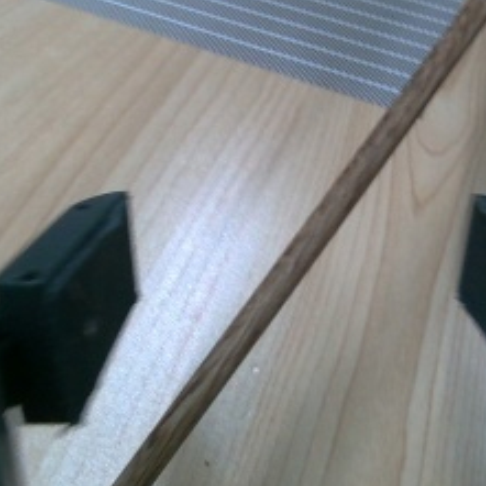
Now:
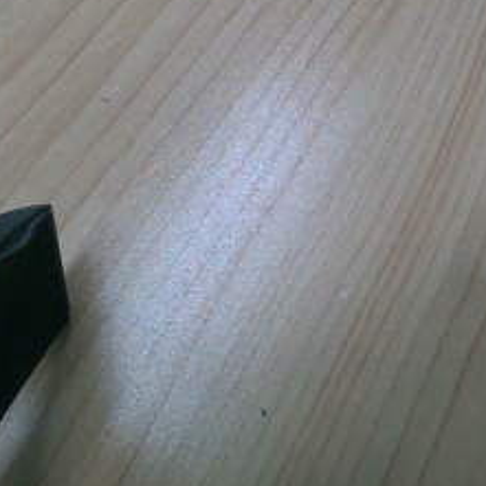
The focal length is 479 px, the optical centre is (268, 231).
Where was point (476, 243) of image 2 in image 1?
[343, 321]
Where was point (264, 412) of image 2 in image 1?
[207, 462]
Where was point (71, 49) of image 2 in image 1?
[41, 214]
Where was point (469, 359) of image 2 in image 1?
[345, 403]
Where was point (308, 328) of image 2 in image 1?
[233, 398]
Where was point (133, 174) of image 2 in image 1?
hidden
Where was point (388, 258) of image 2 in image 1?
[284, 340]
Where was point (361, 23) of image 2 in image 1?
[252, 173]
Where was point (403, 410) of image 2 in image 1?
[303, 445]
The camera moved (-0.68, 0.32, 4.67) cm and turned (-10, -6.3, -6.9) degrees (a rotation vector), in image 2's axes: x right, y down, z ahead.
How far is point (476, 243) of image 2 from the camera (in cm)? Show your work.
In image 1: (343, 321)
Lens distortion: small
With the camera's turn undone = (343, 321) rotated by (10, 6.3, 6.9) degrees = (390, 249)
Disparity in x = 390 − 476 = -86 px
Pixels from centre = 390 − 268 = 122 px
Depth = (focal length × move right − pixels from centre × move ahead) / disparity = (479 × (-0.68) − 122 × 4.67) / (-86) = (-325.72 − 569.74) / (-86) = -895.46 / (-86) = 10.4 cm
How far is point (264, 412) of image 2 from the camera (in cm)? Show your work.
In image 1: (207, 462)
Lens distortion: small
With the camera's turn undone = (207, 462) rotated by (10, 6.3, 6.9) degrees = (242, 359)
Disparity in y = 359 − 412 = -53 px
Pixels from centre = 359 − 231 = 128 px
Depth = (focal length × move down − pixels from centre × move ahead) / disparity = (479 × 0.32 − 128 × 4.67) / (-53) = (153.28 − 597.76) / (-53) = -444.48 / (-53) = 8.4 cm
